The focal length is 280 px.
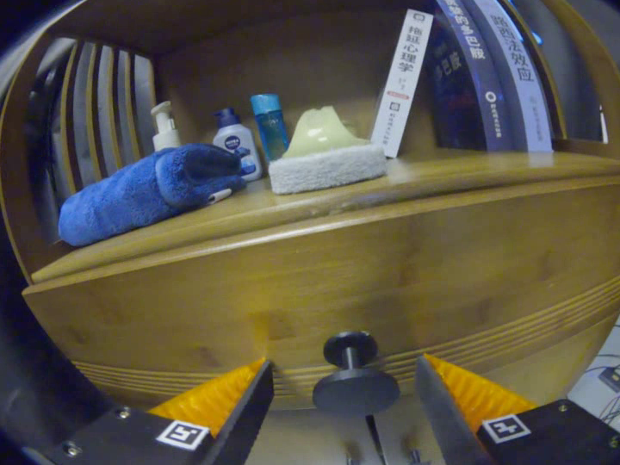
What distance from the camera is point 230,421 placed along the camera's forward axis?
0.253 ft

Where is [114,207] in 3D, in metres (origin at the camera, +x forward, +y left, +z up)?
(0.188, 0.159, 0.027)

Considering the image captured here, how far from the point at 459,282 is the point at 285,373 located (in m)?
0.109

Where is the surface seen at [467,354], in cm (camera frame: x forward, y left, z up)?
(13.3, -9.2, -8.2)

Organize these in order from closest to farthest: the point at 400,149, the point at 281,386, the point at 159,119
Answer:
1. the point at 281,386
2. the point at 159,119
3. the point at 400,149

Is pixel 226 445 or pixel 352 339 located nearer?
pixel 226 445

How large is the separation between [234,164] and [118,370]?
0.861 ft

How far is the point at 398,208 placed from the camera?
118 mm

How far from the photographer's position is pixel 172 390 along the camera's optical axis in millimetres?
153

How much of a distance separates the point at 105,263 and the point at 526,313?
25.7 cm

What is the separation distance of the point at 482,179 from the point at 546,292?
0.290 ft

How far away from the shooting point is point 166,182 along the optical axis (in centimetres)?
18.7

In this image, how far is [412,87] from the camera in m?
0.258

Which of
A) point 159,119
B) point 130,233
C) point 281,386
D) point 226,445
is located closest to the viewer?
point 226,445

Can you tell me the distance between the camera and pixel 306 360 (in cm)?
13.6

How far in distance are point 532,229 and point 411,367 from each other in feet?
0.360

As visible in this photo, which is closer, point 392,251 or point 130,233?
point 392,251

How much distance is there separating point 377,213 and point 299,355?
0.302 feet

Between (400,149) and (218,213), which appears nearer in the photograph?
(218,213)

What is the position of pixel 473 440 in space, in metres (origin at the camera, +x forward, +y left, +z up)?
(0.051, -0.048, -0.072)

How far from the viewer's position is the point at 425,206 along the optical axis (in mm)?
115

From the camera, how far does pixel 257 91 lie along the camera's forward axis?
416 millimetres

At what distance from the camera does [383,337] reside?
13.0 cm
